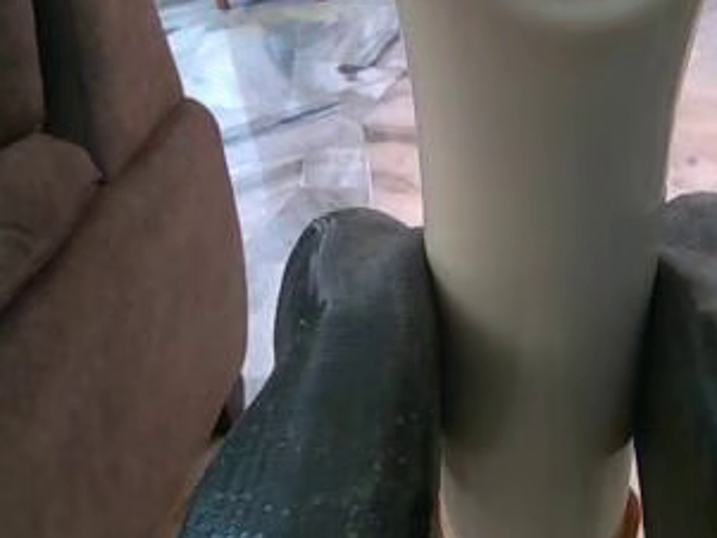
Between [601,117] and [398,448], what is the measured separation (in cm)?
2.7

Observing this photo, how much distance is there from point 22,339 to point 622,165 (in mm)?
799

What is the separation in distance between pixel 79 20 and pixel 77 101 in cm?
7.4

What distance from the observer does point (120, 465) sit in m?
0.934

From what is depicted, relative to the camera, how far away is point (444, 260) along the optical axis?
0.082 metres

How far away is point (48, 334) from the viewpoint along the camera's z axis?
839 mm

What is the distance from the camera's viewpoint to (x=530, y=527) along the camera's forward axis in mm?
99

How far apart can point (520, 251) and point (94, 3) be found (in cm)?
92.0

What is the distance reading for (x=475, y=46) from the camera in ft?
0.217

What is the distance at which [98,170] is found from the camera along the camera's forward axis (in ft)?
3.037

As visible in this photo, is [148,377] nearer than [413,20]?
No

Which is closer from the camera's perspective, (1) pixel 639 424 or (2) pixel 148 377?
(1) pixel 639 424

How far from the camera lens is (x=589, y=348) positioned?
0.273ft

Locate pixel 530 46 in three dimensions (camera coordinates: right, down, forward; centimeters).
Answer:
(1.2, -1.5, 6.4)

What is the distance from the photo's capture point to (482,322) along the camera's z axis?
0.083m

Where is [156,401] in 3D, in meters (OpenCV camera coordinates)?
(-0.196, 0.129, 0.993)

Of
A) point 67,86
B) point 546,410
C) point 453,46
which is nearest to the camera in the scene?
point 453,46

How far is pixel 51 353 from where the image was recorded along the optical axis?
2.756 ft

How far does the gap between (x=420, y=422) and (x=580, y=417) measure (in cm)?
2.8

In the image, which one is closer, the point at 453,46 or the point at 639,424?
the point at 453,46

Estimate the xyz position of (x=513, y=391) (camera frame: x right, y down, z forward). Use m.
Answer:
(0.014, 0.011, 0.087)

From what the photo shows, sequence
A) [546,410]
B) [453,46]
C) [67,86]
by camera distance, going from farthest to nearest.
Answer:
[67,86]
[546,410]
[453,46]
